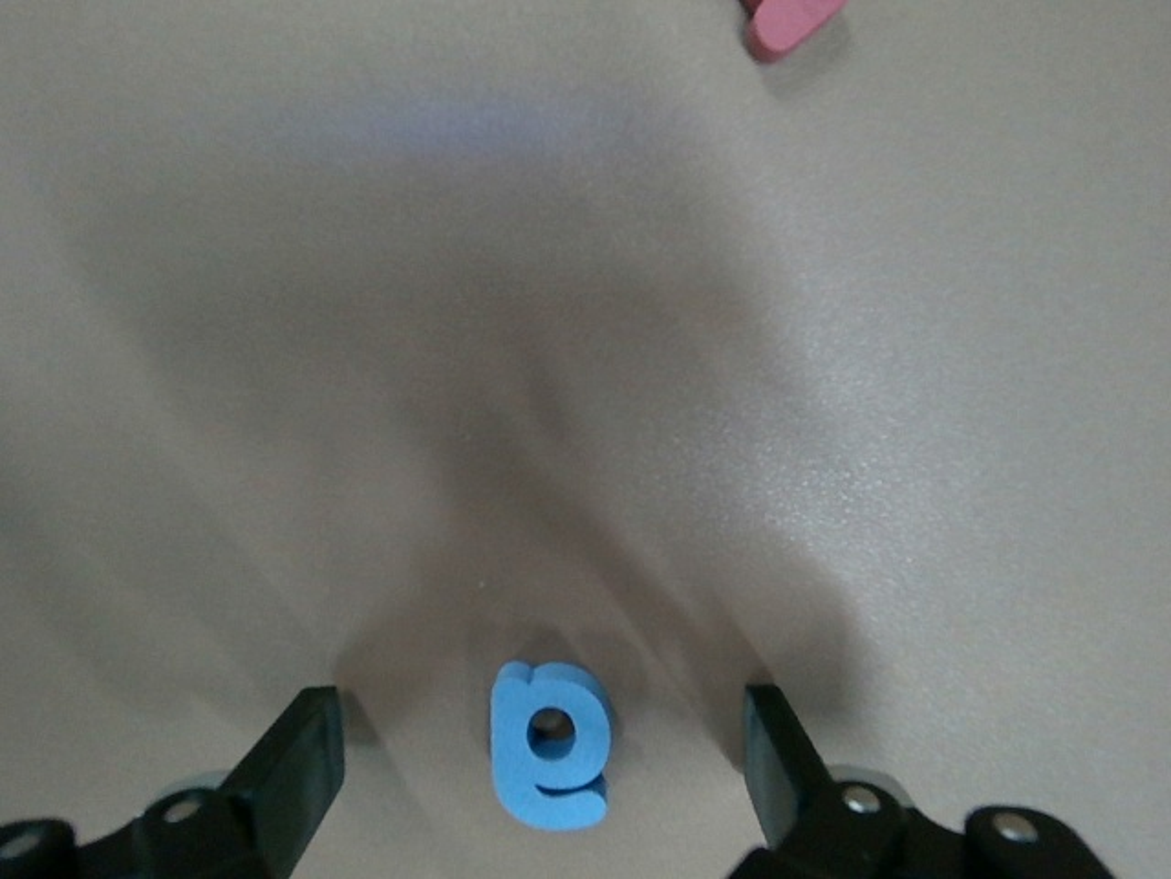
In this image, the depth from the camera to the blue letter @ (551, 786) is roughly 13.7 cm.
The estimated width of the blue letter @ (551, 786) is 2.3 cm.
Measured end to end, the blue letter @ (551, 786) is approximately 3.3 cm.
